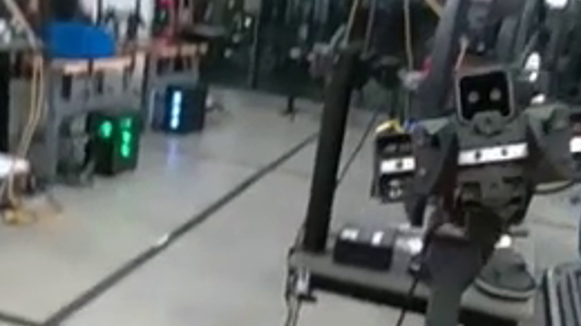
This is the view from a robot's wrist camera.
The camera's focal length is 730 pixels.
checking depth order, the point at [211, 228] or the point at [445, 85] nearer the camera? The point at [445, 85].
What's the as-the-crow-flies distance from the point at [211, 228] to the point at [86, 193]? ~1.00 m.
Of the point at [79, 206] and the point at [506, 318], which sits deeper in the scene? The point at [79, 206].
Which is the more faraway one, the point at [86, 193] or the point at [407, 275]? The point at [86, 193].
The point at [403, 242] closer than 2 m to the lens? Answer yes or no. Yes.
Give me the direct distance from the point at [79, 206] to the point at [407, 275]. ~3.62 m.
